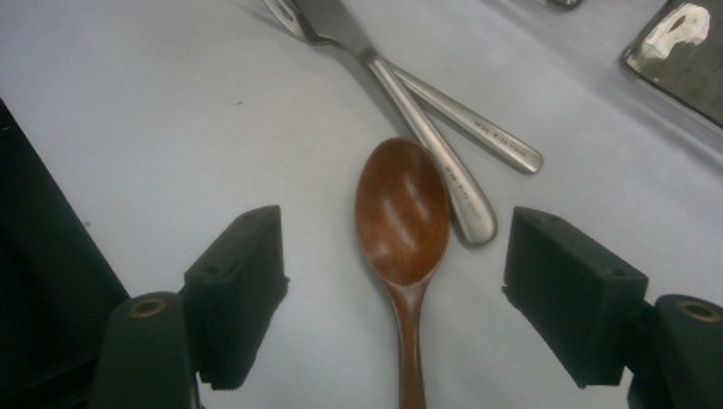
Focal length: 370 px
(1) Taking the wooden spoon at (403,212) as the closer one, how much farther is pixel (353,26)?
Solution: Approximately 3.6 centimeters.
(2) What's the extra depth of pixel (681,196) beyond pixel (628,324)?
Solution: Approximately 10.6 centimeters.
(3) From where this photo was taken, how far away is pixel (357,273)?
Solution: Approximately 16.9 centimeters.
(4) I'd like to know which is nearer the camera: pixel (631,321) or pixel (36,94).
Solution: Pixel (631,321).
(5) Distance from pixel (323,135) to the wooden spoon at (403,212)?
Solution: Approximately 6.3 centimeters.
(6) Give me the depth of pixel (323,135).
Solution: Approximately 19.2 centimeters.
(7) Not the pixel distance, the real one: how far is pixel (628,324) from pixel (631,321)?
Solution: Approximately 0.1 centimeters.
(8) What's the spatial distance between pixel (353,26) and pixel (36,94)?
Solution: Approximately 18.4 centimeters.
